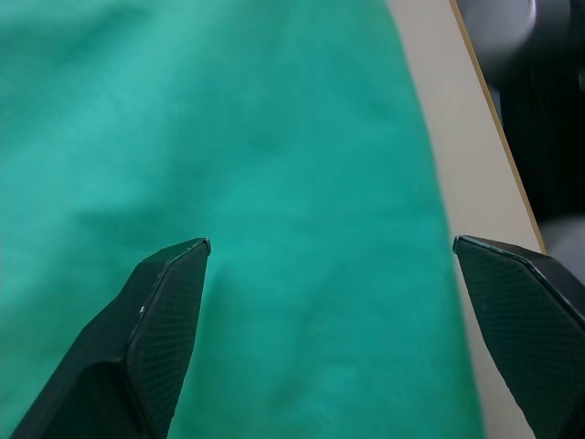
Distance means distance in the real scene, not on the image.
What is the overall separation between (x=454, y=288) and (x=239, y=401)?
0.239ft

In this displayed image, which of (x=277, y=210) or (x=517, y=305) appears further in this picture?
(x=277, y=210)

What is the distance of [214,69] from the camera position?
13.7 cm

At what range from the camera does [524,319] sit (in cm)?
7.2

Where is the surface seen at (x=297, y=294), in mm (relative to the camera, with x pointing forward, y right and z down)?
(110, 2, 23)

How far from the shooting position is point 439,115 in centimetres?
15.9

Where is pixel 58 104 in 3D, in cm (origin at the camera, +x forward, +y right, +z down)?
(11.3, -7.4, -3.7)

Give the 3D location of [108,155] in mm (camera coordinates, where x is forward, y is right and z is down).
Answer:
(109, -56, -19)

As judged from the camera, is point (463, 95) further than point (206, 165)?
Yes

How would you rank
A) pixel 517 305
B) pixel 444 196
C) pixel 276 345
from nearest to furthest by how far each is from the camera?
pixel 517 305
pixel 276 345
pixel 444 196

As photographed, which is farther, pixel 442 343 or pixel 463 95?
pixel 463 95

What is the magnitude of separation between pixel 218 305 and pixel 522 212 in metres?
0.119

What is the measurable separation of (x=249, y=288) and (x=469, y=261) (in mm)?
62

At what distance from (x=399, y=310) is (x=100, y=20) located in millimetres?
143

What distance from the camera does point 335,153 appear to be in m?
0.133

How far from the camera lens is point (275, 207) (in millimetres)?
120

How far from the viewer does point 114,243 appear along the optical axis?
10.0 centimetres

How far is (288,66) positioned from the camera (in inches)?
5.59

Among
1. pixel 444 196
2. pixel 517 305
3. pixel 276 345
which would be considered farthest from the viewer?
pixel 444 196

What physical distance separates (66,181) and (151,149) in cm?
2.5

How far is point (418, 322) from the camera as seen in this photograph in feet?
0.361

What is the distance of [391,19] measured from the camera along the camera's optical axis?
17.6cm

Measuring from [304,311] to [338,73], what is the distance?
0.310 ft
